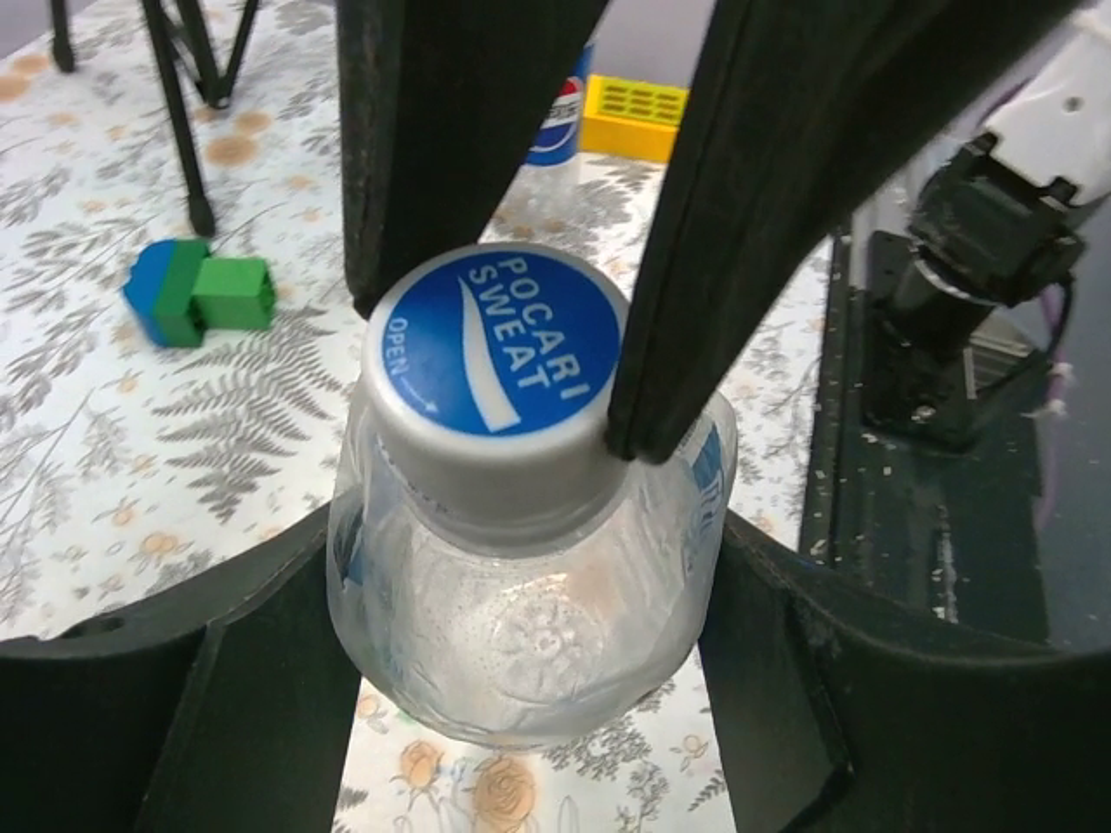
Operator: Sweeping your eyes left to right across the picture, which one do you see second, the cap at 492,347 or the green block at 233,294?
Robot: the cap
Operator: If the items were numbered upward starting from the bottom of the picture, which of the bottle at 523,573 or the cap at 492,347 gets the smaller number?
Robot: the bottle
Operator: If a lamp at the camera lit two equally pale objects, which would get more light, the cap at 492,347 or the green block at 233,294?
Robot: the cap
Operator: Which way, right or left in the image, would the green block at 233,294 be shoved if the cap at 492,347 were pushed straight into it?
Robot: left
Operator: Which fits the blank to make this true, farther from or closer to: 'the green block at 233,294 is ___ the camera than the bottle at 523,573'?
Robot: farther from
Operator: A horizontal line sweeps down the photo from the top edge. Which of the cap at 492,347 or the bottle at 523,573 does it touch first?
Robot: the cap
